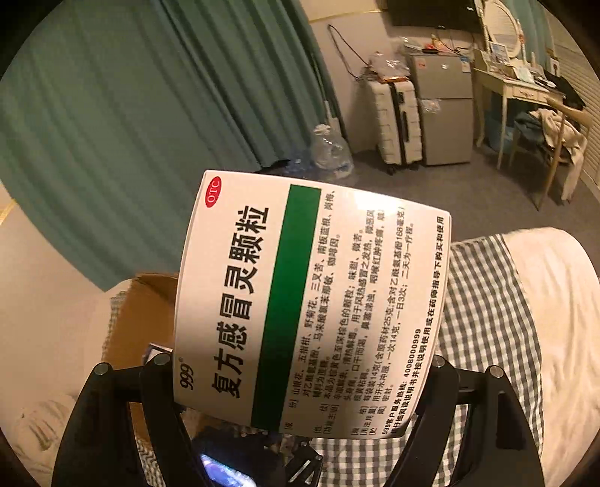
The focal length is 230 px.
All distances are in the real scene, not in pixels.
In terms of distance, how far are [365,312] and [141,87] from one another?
1556mm

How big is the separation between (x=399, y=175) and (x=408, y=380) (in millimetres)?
1588

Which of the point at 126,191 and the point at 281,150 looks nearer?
the point at 126,191

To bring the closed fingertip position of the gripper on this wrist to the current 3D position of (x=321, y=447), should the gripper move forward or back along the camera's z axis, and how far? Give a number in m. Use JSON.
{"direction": "forward", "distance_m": 0.111}

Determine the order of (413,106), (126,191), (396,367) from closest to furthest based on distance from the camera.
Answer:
(396,367) → (126,191) → (413,106)

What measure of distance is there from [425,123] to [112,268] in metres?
1.86

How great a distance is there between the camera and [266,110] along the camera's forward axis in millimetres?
1596

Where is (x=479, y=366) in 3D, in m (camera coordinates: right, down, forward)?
(0.259, 0.166, 0.227)

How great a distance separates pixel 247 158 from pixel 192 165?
0.65 m

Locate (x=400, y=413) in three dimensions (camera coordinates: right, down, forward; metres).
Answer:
(0.035, 0.057, 0.061)

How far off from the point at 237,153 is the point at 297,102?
658mm

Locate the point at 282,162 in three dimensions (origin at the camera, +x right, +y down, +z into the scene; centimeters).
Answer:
(-16.4, -82.4, 202.3)

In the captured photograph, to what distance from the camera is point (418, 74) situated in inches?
34.82

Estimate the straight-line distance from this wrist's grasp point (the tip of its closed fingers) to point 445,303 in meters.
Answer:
0.29

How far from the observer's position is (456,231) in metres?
1.03

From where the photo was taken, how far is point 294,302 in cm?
6.7

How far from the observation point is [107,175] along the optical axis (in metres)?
0.72

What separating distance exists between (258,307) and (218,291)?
1.4 centimetres

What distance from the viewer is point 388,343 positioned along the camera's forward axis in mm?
65

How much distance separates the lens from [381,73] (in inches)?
38.50

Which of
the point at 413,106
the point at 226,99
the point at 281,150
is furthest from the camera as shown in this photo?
the point at 281,150

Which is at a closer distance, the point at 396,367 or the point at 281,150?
the point at 396,367

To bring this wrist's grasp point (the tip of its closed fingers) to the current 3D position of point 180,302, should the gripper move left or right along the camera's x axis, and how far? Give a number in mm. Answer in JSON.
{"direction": "left", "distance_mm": 41}

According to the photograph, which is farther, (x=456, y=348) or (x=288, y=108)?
(x=288, y=108)

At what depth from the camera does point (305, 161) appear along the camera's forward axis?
147.8 cm

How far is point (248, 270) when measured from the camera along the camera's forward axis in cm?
6.9

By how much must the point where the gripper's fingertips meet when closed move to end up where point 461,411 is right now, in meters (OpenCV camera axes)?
(0.222, 0.184, 0.072)
